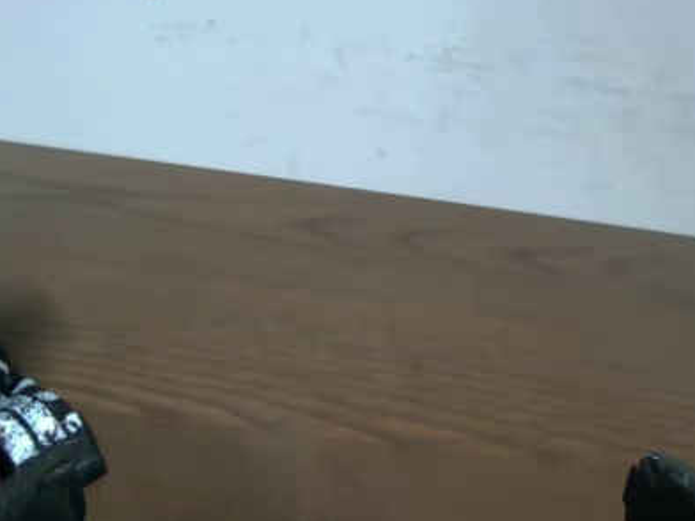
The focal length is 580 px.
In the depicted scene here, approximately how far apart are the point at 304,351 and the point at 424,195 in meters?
0.291

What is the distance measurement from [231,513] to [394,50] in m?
0.432

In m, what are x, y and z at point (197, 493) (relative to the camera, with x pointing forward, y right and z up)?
(0.275, -0.072, -0.113)

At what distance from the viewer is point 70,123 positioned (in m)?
0.591

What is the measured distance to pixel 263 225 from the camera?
1.702ft

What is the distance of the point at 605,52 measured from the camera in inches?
21.15

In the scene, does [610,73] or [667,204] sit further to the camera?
[667,204]

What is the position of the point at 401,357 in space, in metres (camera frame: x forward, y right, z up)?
(0.386, 0.037, -0.065)

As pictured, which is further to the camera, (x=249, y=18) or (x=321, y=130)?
(x=321, y=130)

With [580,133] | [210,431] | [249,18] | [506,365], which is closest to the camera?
[210,431]

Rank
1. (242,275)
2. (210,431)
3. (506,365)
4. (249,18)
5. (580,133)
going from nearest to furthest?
(210,431)
(506,365)
(242,275)
(249,18)
(580,133)

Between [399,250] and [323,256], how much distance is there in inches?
2.79

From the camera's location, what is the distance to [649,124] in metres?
0.568

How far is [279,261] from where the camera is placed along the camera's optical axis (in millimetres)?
471

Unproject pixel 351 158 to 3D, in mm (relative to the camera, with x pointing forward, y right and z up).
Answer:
(597, 5, 104)

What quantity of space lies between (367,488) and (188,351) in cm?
14.4

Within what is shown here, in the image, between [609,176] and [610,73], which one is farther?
[609,176]

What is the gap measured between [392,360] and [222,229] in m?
0.209

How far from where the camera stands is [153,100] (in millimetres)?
576

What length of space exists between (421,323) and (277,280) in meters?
0.115

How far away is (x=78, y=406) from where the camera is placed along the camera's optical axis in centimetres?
31.1

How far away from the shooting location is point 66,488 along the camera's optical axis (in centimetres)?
9.0

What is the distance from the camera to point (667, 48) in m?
0.533
